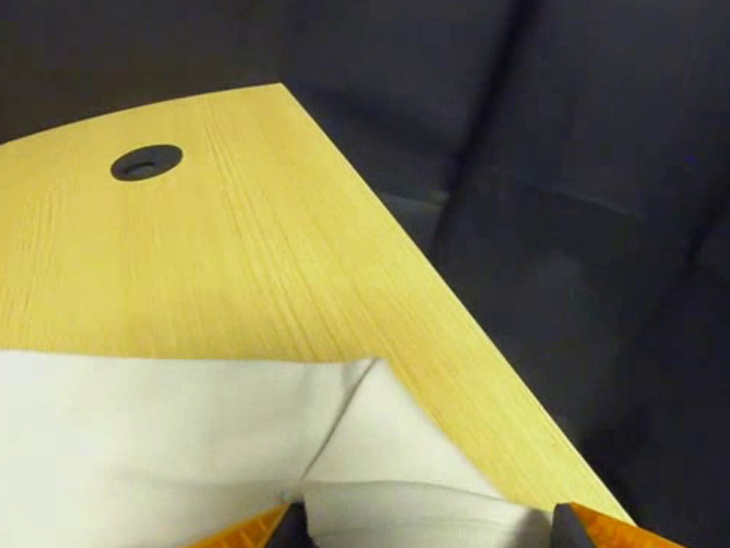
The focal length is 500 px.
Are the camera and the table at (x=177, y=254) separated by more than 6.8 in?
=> yes
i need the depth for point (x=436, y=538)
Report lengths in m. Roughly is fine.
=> Depth: 0.12 m.
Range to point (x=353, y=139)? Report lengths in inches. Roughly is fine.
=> Roughly 21 in.
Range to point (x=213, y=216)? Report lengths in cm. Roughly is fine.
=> Somewhere near 30 cm.
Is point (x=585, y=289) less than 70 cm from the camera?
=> yes
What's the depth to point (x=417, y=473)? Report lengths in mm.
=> Looks like 159 mm.
